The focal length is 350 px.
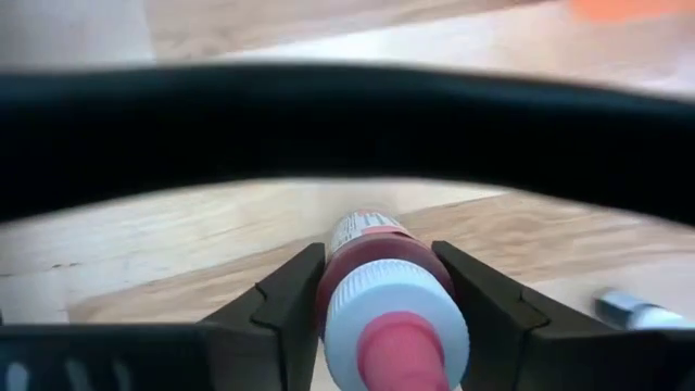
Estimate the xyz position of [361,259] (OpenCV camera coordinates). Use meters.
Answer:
(0.003, 0.014, 0.084)

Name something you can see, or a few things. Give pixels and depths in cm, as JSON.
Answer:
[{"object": "red bottle", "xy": [379, 285], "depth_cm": 6.8}]

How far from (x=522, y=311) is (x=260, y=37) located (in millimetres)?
170

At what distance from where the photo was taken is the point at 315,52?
0.578 feet

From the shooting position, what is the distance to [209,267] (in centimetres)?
18.8

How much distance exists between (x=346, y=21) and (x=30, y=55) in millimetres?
162

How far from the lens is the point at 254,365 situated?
5.0cm

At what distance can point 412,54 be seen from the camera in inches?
6.94

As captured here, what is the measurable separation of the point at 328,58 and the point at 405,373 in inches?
6.19

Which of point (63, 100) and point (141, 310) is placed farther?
point (141, 310)

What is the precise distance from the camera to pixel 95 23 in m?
0.176

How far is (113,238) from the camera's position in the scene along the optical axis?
18.7cm

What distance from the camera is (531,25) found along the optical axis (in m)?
0.173

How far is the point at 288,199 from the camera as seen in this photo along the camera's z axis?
7.27 inches

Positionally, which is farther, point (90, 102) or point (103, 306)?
point (103, 306)

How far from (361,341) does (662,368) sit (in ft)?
0.143

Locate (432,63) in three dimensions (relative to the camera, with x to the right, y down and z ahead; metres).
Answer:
(0.042, -0.068, 0.176)
